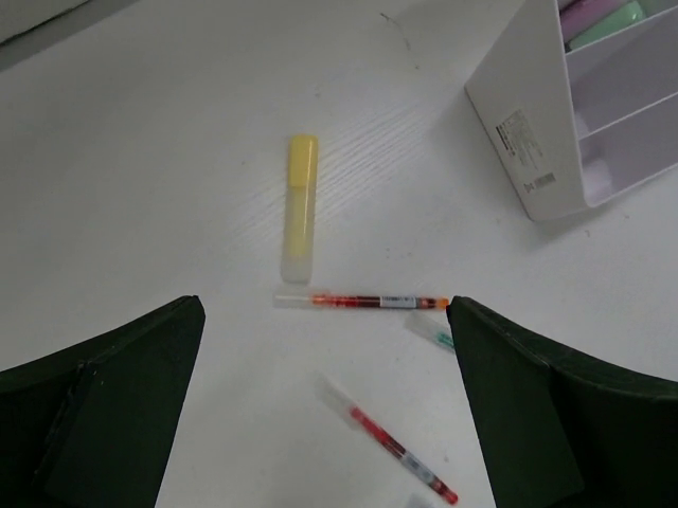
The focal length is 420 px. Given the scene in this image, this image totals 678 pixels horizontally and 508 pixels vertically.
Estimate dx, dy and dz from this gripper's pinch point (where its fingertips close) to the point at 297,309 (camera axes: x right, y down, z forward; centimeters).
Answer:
(-3.0, 2.3, 18.1)

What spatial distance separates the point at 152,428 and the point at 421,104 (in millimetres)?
329

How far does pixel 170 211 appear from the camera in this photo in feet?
1.07

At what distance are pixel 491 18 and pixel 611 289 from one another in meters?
0.27

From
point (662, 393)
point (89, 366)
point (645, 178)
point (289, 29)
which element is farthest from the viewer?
point (289, 29)

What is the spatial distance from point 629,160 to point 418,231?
0.19 m

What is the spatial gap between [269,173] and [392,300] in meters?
0.14

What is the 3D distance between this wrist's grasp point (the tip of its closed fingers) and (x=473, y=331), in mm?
52

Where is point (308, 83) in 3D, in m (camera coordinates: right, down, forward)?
(-0.028, -0.149, 0.347)

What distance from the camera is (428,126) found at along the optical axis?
35.7cm

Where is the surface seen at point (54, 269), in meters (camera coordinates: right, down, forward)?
(-0.218, 0.007, 0.312)

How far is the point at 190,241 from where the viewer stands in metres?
0.33

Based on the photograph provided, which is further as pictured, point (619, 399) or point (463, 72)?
point (463, 72)

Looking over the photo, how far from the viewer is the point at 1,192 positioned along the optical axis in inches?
12.28

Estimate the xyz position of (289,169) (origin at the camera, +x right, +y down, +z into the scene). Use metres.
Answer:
(-0.043, -0.074, 0.339)

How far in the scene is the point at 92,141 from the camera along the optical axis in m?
0.32

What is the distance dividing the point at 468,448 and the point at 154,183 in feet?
1.09

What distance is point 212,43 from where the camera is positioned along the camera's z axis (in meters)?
0.34

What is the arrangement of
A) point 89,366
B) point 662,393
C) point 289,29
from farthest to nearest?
point 289,29 → point 89,366 → point 662,393

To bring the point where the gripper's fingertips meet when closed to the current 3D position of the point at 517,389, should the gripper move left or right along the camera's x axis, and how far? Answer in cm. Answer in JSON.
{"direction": "right", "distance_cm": 4.7}

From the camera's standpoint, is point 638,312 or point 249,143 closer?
point 249,143

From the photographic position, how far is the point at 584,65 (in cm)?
30.4

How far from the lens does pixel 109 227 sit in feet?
1.05

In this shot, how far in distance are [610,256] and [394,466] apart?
26.3 cm

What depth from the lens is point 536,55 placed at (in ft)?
0.89

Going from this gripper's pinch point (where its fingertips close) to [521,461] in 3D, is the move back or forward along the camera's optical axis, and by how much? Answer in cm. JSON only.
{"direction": "back", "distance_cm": 5.6}

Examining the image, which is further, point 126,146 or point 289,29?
point 289,29
